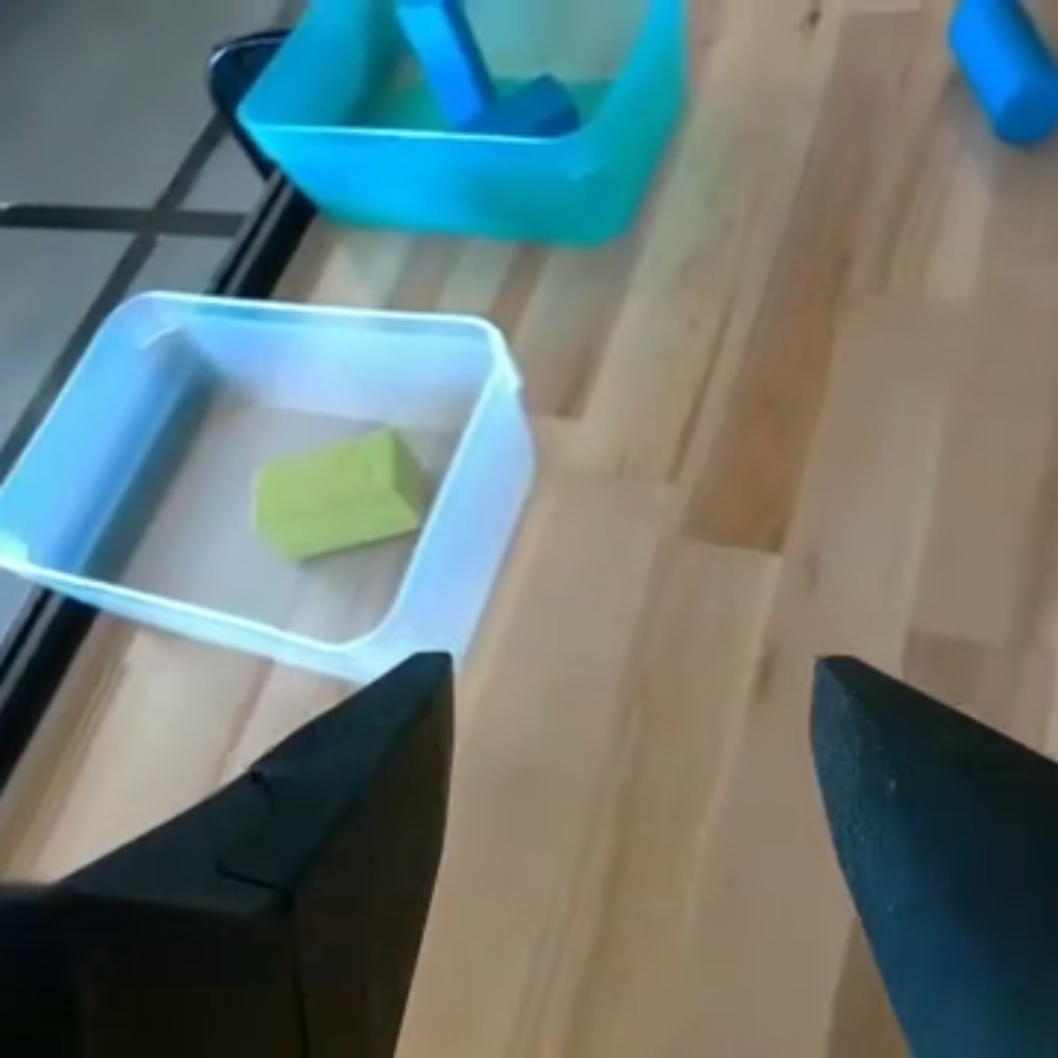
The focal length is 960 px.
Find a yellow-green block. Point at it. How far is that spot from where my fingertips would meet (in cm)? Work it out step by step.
Where the fingertips would meet: pixel (650, 704), depth: about 11.0 cm
Yellow-green block: pixel (336, 495), depth: about 36.3 cm
Forward = object depth - fingertip depth = 36.3 - 11.0 = 25.3 cm
Right of the fingertips: about -9.6 cm
Down from the fingertips: about -3.5 cm
Total distance = sqrt(forward^2 + right^2 + down^2) = sqrt(25.3^2 + (-9.6)^2 + (-3.5)^2) = 27.3 cm
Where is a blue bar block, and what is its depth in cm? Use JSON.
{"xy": [1009, 63], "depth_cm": 37.4}
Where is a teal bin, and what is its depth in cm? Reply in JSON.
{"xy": [433, 160], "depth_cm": 40.7}
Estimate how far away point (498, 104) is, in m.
0.45
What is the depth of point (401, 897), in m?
0.08
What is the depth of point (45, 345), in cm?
191.0
